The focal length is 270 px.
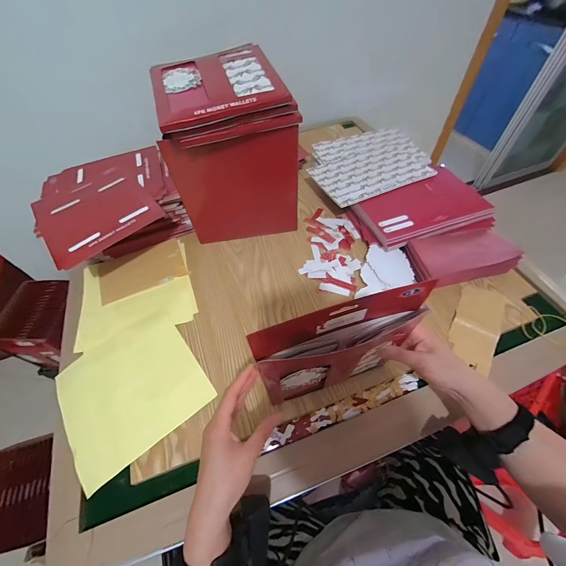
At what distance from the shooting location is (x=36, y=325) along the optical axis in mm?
782

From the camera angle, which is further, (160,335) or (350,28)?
(350,28)

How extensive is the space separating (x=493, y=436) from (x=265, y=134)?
51.4 centimetres

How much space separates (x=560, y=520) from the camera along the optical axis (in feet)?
0.942

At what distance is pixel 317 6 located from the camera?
98.9 cm

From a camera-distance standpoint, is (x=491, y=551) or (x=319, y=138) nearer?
(x=491, y=551)

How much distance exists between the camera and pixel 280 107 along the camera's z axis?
1.275 ft

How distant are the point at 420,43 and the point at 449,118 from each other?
0.288 m

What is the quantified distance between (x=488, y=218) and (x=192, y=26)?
1291mm

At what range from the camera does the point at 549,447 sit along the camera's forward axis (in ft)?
0.986

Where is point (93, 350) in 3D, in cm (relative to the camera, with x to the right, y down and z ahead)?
(-32.9, 11.8, 47.0)

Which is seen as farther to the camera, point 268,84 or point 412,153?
point 412,153

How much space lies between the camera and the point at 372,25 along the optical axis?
37.06 inches

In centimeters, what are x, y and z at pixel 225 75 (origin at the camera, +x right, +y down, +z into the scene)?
(-8.6, -31.0, 40.4)

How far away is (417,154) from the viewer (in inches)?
26.03

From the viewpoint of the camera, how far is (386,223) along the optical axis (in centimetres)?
53.0

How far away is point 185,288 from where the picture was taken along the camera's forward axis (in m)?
0.541

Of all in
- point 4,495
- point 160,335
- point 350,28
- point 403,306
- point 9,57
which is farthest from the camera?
point 350,28

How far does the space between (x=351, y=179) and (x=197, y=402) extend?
547 mm

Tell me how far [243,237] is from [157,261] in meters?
0.191

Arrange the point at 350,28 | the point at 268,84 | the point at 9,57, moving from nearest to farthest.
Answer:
the point at 268,84 → the point at 9,57 → the point at 350,28

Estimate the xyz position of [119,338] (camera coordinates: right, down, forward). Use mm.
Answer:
(-293, 99, 484)

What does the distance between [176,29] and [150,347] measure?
1277 mm
